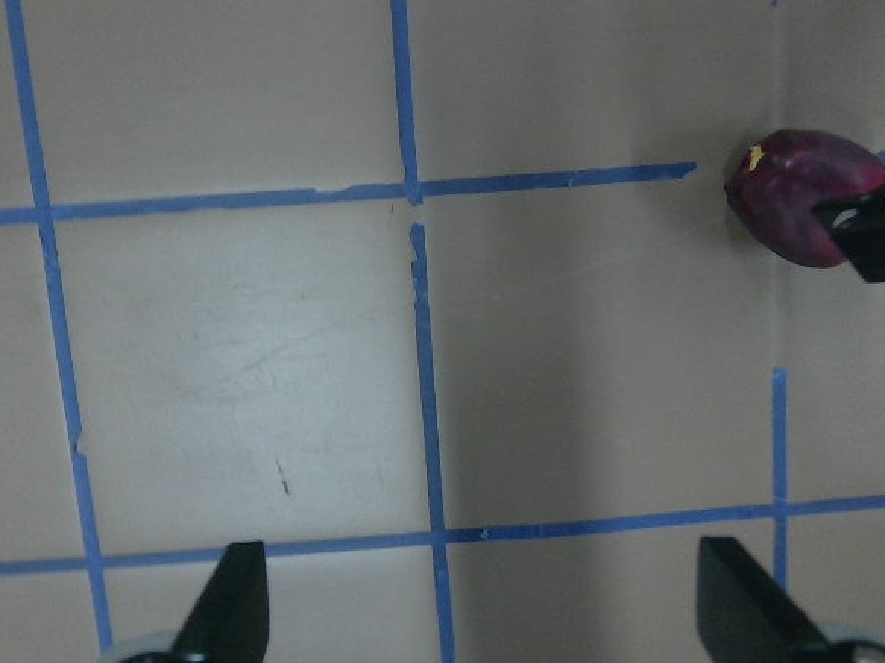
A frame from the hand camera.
**Question:** The maroon apple seen at 794,169 is on the left or the right of the end effector?
**Answer:** Right.

**Question:** Distance from the jaw tips to the maroon apple seen at 794,169 along the approach axis (centimeters)?
**Answer:** About 26.4 cm.

